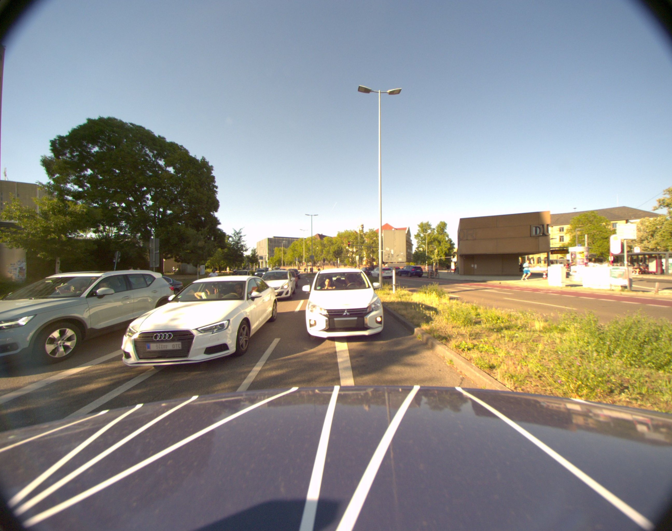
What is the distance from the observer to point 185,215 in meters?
28.0

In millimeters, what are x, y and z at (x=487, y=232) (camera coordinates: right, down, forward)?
(18666, -4477, 29419)

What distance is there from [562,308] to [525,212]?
2464cm

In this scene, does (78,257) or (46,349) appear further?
(78,257)

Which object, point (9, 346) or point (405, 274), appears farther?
point (405, 274)

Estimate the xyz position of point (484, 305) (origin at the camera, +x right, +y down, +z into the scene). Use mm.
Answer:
(6001, 1542, 9644)

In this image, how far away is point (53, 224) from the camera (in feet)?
29.3

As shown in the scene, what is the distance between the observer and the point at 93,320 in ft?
15.8

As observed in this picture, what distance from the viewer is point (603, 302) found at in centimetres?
975

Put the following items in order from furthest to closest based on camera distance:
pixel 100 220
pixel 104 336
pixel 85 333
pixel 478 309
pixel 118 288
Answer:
pixel 100 220
pixel 478 309
pixel 118 288
pixel 104 336
pixel 85 333

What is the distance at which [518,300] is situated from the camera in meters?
10.8

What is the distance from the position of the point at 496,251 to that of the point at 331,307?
31340 mm

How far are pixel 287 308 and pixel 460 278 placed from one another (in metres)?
25.5

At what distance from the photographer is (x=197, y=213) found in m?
29.0

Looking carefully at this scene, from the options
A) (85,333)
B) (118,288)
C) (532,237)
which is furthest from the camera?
(532,237)

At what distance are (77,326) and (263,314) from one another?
340 centimetres

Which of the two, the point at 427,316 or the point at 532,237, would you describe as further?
the point at 532,237

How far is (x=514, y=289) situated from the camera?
14920 mm

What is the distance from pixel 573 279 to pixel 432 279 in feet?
37.2

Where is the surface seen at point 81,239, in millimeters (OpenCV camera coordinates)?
(-11150, -1242, 10273)

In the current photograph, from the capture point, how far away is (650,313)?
7691 millimetres

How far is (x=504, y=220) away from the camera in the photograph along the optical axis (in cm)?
2864

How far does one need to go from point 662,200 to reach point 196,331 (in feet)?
320
